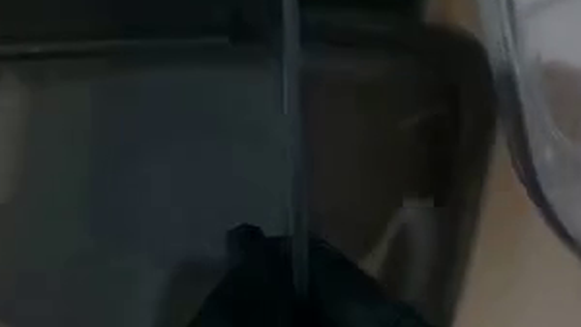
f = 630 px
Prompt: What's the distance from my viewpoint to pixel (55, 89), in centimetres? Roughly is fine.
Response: approx. 21 cm

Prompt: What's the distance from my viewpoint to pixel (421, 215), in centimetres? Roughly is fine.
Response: approx. 28 cm

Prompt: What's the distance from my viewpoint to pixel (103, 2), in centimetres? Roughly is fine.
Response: approx. 18 cm

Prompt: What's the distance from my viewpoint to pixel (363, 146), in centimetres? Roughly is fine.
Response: approx. 28 cm

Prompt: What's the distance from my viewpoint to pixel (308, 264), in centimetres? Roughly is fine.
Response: approx. 9 cm

